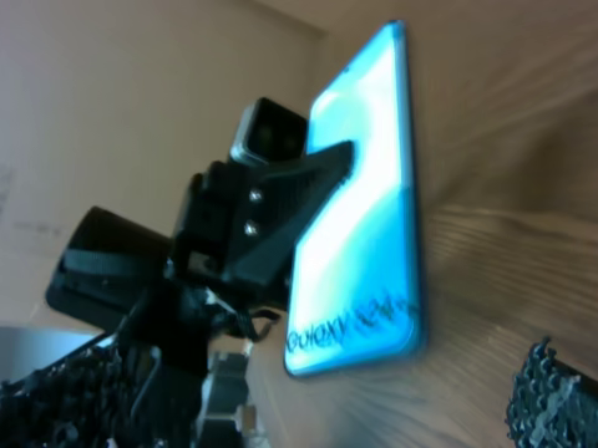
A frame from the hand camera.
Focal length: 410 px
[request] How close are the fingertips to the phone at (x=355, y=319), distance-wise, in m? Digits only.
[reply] 0.043
